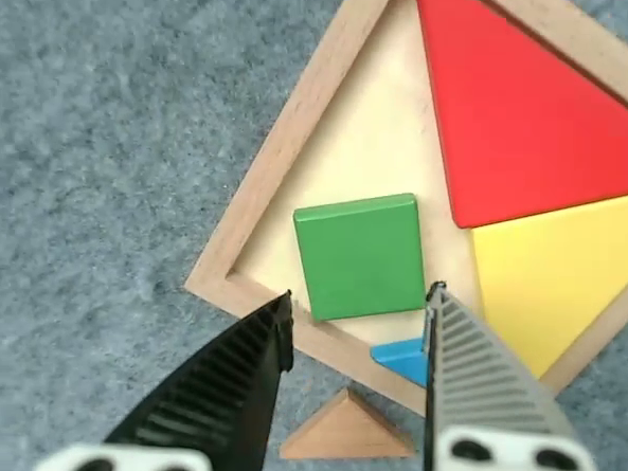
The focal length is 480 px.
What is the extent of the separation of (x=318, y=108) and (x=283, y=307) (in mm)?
54

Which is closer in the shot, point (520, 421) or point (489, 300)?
point (520, 421)

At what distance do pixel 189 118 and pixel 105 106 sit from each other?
0.078ft

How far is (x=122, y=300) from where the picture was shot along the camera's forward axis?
0.16 metres

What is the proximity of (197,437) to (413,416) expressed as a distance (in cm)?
11.0

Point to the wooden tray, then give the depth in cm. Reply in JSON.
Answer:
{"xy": [265, 175], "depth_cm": 13.6}

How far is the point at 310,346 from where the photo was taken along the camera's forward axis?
0.504ft

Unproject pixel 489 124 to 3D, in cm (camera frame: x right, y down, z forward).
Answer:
(4.6, -2.9, 12.6)

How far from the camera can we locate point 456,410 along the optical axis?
83 mm

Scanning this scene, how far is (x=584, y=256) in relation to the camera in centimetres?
13.8

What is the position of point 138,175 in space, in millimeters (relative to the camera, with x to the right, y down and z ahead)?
(-53, -18, 145)

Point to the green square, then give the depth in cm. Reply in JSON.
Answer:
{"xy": [361, 254], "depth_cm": 13.7}

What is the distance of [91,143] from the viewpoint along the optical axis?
14.2 cm

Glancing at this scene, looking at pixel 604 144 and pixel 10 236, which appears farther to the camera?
pixel 10 236

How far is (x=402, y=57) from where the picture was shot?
0.419 feet

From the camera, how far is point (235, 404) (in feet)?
0.29

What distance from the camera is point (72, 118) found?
0.457ft

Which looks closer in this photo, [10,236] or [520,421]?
[520,421]

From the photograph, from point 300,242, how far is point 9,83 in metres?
0.09
